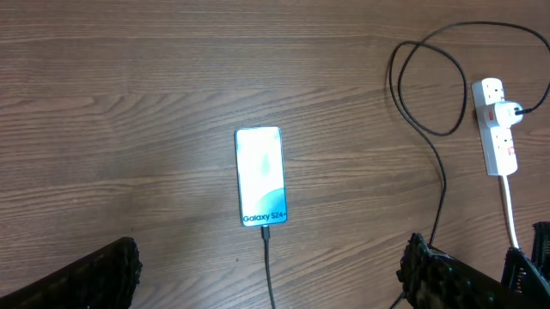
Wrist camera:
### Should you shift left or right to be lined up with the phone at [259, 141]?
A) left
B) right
A) left

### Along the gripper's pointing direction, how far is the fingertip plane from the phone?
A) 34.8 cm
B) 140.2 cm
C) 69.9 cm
A) 34.8 cm

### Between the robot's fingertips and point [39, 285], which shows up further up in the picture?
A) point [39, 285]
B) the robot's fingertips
B) the robot's fingertips

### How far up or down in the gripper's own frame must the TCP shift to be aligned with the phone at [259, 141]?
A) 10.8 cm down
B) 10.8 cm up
A) 10.8 cm down

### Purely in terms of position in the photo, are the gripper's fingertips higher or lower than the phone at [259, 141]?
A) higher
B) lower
B) lower

